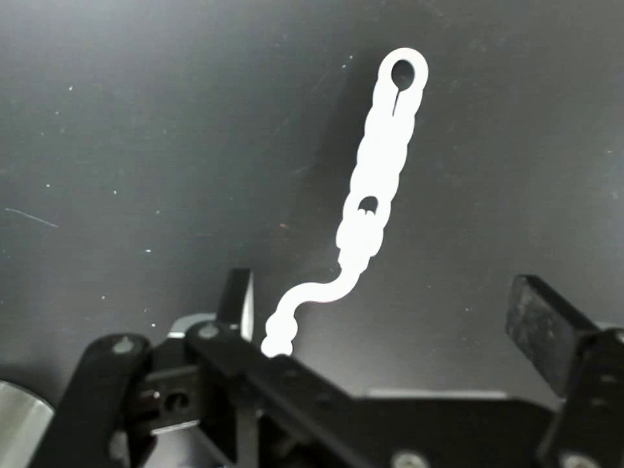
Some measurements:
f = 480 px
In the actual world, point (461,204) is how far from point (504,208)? They're about 2.4 cm apart.
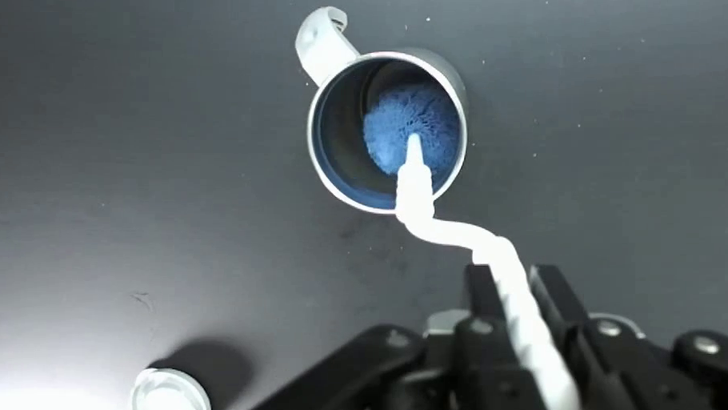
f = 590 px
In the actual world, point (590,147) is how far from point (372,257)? They're about 22.9 cm apart.
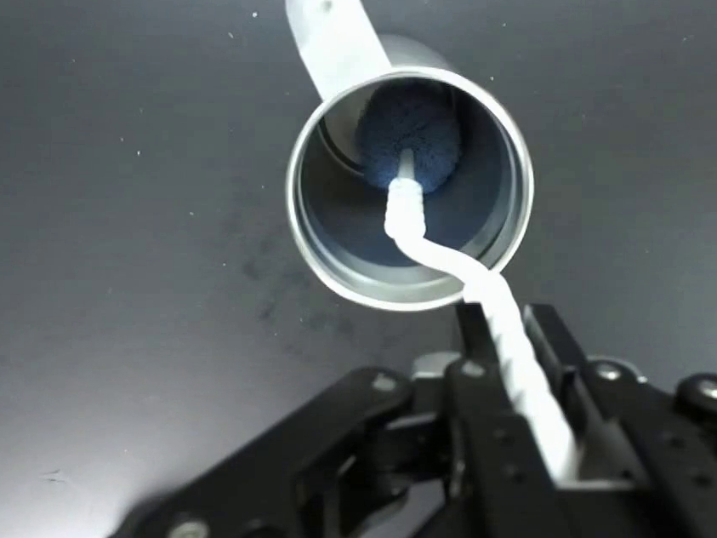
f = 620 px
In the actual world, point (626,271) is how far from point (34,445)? They're about 49.4 cm apart.
